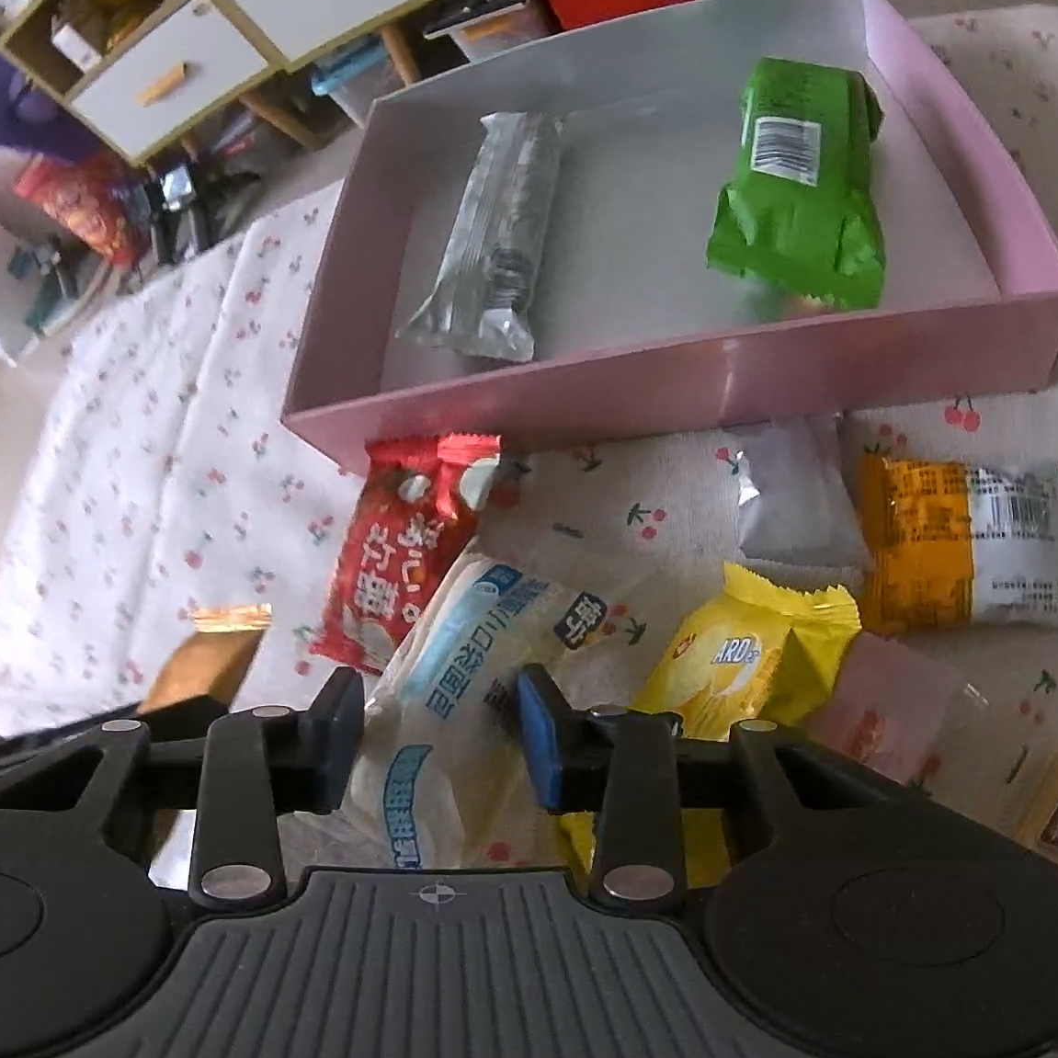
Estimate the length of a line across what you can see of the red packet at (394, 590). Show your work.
Actual size ≈ 7.7 cm
Edges: (371, 674), (438, 438)
Size in pixels = √((438 - 371)² + (674 - 438)²) = 245 px
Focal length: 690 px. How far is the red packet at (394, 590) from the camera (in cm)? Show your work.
Distance = focal length · actual size / size in pixels = 690 · 7.7 / 245 = 21.7 cm
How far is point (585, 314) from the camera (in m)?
0.238
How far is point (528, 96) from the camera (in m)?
0.279
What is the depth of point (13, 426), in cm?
145.2
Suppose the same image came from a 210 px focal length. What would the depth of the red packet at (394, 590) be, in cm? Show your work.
Distance = focal length · actual size / size in pixels = 210 · 7.7 / 245 = 6.6 cm
